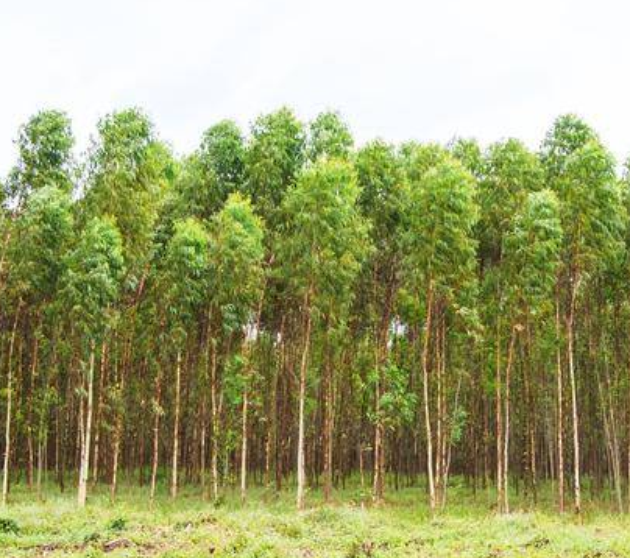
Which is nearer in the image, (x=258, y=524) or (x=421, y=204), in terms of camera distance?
(x=258, y=524)

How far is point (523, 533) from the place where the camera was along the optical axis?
16657 millimetres

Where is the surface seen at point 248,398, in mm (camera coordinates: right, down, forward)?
(-2415, 4434, 26107)

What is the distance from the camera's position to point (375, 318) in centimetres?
2939

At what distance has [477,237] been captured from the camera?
2541 centimetres

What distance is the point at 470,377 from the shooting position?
112 ft

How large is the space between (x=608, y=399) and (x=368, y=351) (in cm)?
1179

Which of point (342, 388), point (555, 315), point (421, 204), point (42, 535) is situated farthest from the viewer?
point (342, 388)

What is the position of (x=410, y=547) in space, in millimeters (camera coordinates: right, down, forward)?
(2051, 5730, 14611)

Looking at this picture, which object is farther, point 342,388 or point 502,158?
point 342,388

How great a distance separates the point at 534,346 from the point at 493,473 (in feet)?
41.3

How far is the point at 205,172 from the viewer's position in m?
27.7

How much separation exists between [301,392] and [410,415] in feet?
16.1

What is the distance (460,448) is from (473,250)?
91.2 feet

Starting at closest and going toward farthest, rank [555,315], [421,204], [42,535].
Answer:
[42,535], [421,204], [555,315]

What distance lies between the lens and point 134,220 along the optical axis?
83.4ft

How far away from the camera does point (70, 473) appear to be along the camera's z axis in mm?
38170

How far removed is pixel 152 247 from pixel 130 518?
10449 millimetres

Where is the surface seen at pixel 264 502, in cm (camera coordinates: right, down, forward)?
(-179, 811, 2539)

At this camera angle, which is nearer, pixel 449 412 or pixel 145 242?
pixel 145 242

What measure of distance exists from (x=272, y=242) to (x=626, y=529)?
50.1 feet

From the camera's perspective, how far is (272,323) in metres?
31.3

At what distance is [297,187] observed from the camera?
2408 centimetres
